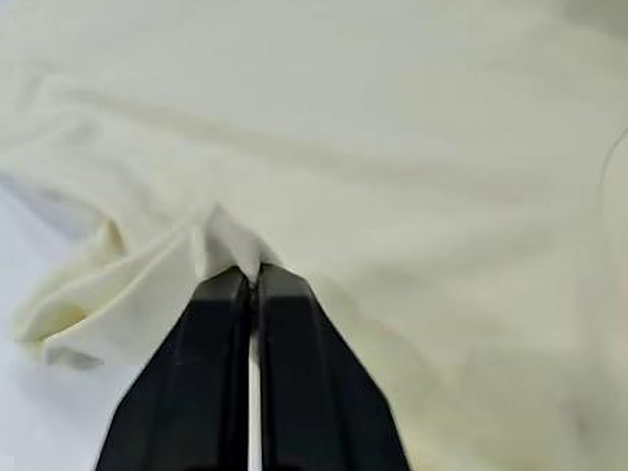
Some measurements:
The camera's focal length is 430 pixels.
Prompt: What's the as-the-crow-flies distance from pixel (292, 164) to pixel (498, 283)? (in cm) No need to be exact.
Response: about 10 centimeters

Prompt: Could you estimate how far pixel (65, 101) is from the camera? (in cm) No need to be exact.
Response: about 25 centimeters

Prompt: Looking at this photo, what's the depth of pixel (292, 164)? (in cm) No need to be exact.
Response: about 20 centimeters

